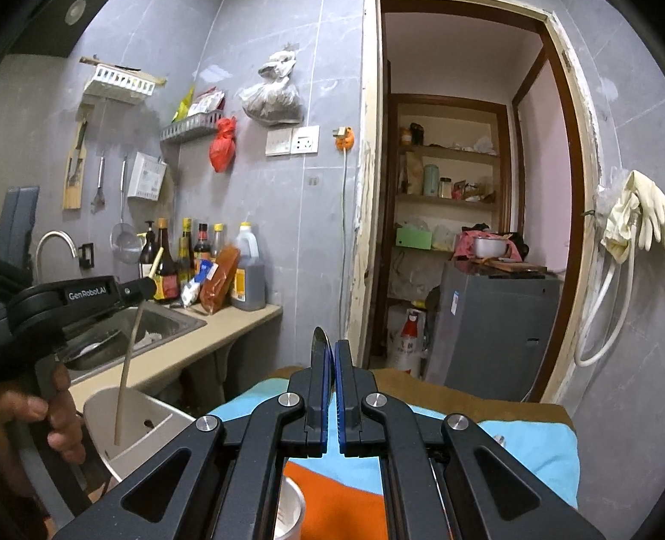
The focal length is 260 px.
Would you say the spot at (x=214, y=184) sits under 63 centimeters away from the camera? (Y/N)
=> N
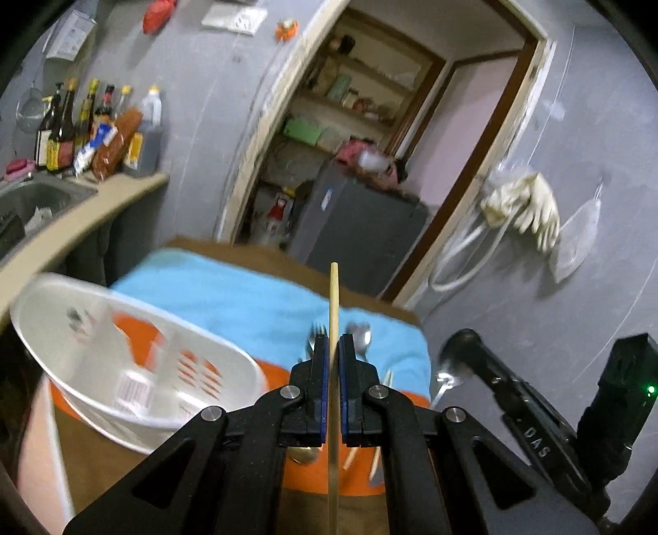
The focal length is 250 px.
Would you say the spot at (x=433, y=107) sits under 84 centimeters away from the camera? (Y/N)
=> N
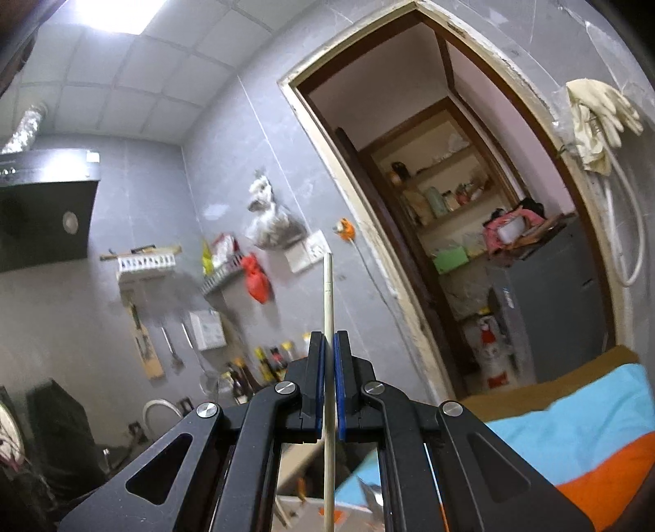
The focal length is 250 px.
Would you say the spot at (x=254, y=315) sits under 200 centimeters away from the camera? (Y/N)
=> Y
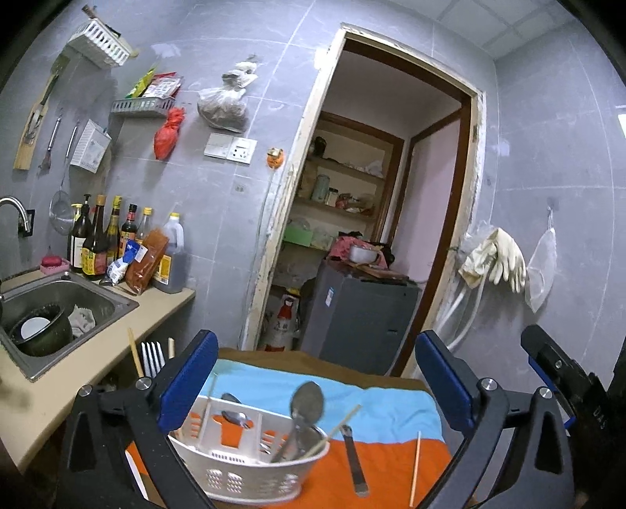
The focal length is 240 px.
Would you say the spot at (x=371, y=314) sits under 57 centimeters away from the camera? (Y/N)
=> N
